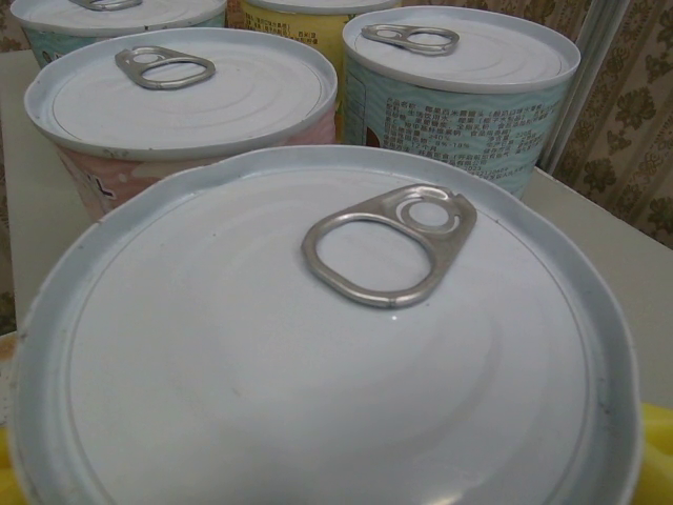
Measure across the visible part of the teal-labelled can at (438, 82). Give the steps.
True size ≈ 6.7 cm
Opposite edges: (346, 54), (555, 119)
Apparent size = √((555 - 346)² + (119 - 54)²) = 219 px
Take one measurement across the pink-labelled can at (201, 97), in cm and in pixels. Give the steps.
True size ≈ 7.1 cm
Opposite edges: (56, 144), (325, 58)
Apparent size = √((325 - 56)² + (144 - 58)²) = 282 px
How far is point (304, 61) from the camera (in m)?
0.117
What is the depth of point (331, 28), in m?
0.163
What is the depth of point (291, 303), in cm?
5.4
